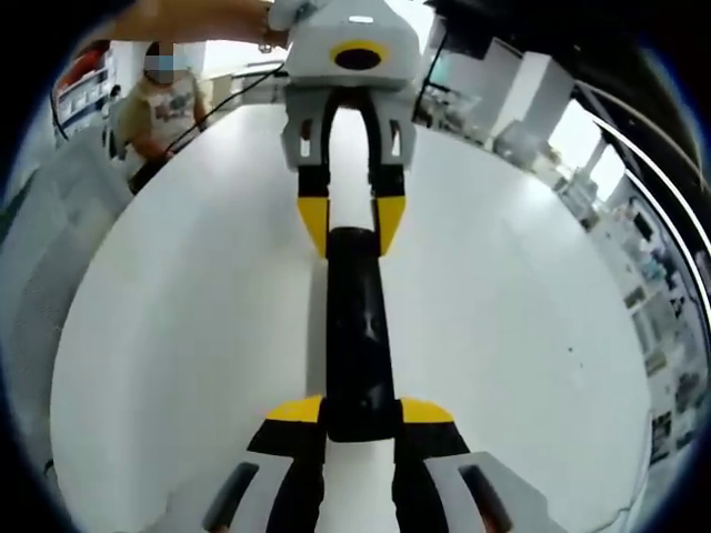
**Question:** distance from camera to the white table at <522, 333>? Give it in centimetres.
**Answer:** 20.4

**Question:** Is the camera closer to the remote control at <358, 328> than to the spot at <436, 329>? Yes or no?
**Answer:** Yes.

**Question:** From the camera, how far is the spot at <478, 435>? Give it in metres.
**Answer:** 0.139

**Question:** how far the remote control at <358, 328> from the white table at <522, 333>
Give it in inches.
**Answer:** 7.7

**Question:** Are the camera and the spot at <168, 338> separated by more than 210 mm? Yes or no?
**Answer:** No.

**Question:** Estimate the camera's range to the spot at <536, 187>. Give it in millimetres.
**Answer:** 567

